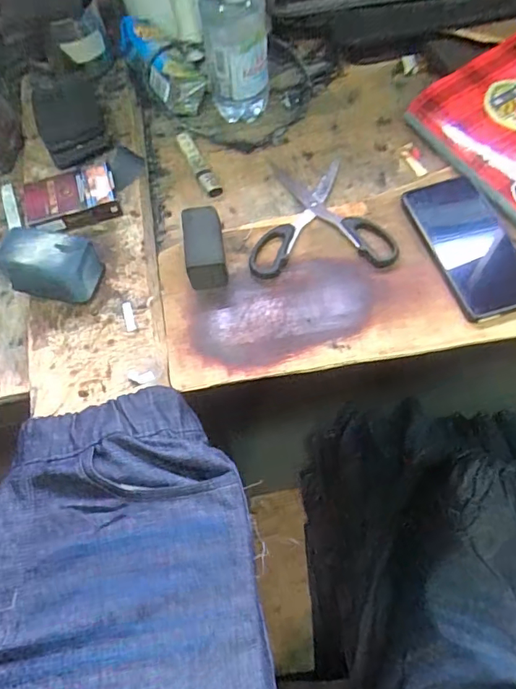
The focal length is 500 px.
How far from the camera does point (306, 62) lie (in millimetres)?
658

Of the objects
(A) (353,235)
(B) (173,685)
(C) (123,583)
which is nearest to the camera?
(B) (173,685)

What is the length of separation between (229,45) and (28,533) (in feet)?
1.652

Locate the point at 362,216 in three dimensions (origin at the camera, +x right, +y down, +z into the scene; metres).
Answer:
(0.108, -0.129, 0.534)

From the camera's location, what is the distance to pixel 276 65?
0.649 meters

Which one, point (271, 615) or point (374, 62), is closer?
point (374, 62)

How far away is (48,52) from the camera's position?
620 mm

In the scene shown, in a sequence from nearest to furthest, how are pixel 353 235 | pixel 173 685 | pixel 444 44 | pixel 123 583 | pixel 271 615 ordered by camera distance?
pixel 173 685
pixel 123 583
pixel 353 235
pixel 444 44
pixel 271 615

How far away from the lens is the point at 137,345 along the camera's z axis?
46.5cm

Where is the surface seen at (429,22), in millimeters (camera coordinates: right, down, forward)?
(197, -365, 619)

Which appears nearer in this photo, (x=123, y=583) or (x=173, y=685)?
(x=173, y=685)

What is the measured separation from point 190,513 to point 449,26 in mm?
617

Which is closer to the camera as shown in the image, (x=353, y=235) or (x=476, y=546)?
(x=353, y=235)

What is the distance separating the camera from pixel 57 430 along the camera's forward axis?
419 mm

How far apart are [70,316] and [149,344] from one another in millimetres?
89

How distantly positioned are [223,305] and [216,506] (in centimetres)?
20.3

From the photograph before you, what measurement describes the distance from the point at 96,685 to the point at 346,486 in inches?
31.93

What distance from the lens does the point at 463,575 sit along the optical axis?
1.905 ft

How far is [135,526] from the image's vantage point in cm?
37.0

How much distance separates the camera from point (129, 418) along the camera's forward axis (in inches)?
16.30

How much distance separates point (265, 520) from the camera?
1.188 metres

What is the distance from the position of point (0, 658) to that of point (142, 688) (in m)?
0.106

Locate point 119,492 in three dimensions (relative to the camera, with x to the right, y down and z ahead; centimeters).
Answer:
(-10.9, 11.8, 38.0)
